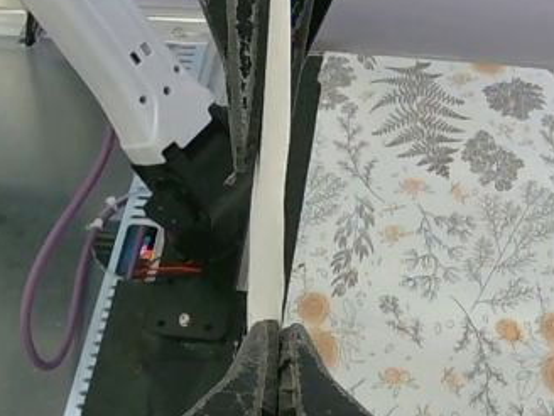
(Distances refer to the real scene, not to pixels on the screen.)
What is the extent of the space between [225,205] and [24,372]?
221 millimetres

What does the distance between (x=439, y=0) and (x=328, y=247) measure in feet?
1.059

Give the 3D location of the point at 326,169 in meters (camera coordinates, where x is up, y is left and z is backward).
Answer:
(0.036, -0.048, -0.646)

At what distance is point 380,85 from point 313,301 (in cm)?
26.6

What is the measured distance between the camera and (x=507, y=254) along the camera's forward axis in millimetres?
581

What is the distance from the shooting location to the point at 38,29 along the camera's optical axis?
0.777 metres

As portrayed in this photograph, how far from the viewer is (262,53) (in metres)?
0.145

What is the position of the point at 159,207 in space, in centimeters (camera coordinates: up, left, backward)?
(0.0, 8.7, -49.6)

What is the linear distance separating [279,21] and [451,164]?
1.737 ft

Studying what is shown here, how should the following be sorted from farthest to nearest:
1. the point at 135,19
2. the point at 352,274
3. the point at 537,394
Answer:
the point at 352,274, the point at 537,394, the point at 135,19

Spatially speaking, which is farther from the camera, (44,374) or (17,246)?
(17,246)

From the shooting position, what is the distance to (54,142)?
678 mm

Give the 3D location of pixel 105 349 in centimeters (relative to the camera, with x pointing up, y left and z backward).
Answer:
(-11.7, 14.1, -54.0)

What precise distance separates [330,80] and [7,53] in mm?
363

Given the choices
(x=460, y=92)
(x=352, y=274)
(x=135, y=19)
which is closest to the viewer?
(x=135, y=19)

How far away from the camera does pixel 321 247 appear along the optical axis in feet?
1.948

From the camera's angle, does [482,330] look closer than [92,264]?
Yes

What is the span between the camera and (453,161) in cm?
64.4

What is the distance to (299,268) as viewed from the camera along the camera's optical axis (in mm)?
583

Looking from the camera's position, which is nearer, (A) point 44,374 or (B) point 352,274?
(A) point 44,374

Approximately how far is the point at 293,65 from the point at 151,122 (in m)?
0.319

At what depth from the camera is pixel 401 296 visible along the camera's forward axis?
56.1 centimetres

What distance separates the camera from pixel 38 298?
1.876ft
